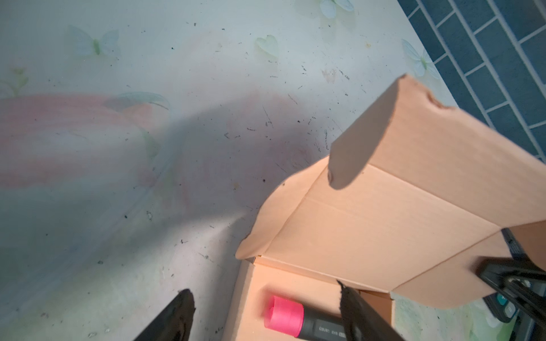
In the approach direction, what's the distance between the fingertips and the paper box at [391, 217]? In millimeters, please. about 40 mm
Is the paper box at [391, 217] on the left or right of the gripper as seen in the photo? right
